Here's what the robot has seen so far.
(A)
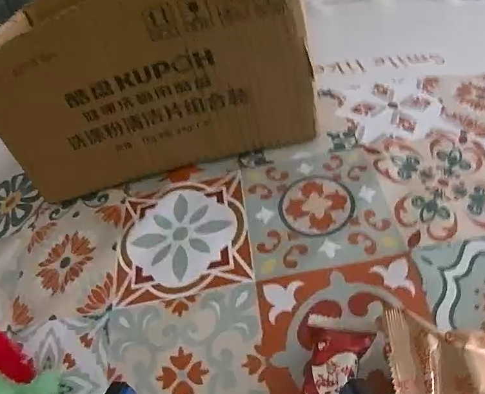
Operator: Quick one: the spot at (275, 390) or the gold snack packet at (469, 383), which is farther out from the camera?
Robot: Probably the spot at (275, 390).
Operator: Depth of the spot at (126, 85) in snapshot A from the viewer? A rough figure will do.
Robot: Around 254 mm.
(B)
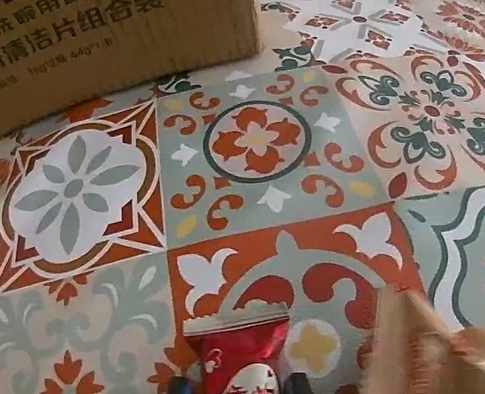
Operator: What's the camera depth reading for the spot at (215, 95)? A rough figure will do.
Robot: The depth is 211 mm.
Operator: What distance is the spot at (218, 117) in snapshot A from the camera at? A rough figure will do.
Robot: The depth is 281 mm.
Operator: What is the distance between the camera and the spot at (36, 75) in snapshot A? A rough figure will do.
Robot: The camera is 235 mm from the spot at (36, 75) in snapshot A.
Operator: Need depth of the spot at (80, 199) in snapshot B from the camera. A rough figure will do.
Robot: That's 181 mm.
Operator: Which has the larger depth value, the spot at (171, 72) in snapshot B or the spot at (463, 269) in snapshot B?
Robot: The spot at (171, 72) in snapshot B is more distant.
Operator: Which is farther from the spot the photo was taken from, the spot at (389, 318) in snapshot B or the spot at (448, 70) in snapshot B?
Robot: The spot at (448, 70) in snapshot B is the farther one.
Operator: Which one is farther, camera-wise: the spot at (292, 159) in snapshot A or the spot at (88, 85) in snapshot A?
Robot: The more distant is the spot at (292, 159) in snapshot A.
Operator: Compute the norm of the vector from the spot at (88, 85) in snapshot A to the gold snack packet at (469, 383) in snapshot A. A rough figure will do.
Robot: I'd say 276 mm.
